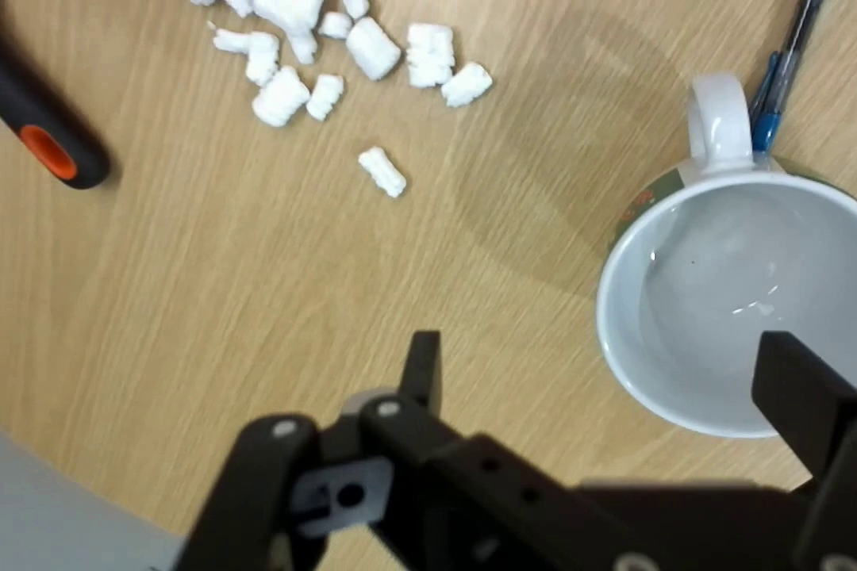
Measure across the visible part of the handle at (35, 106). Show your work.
True size ≈ 3.3 cm
Endpoints: (11, 129), (52, 91)
Size in the image = √((52 − 11)² + (129 − 91)²) = 56 px
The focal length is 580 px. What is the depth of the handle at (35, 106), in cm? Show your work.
Depth = focal length × true size ÷ size in the image = 580 × 3.3 ÷ 56 = 34.2 cm
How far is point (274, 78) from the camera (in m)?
0.330
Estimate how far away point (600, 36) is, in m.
0.289
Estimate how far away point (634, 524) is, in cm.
8.7
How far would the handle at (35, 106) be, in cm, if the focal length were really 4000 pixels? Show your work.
Depth = focal length × true size ÷ size in the image = 4000 × 3.3 ÷ 56 = 235.7 cm
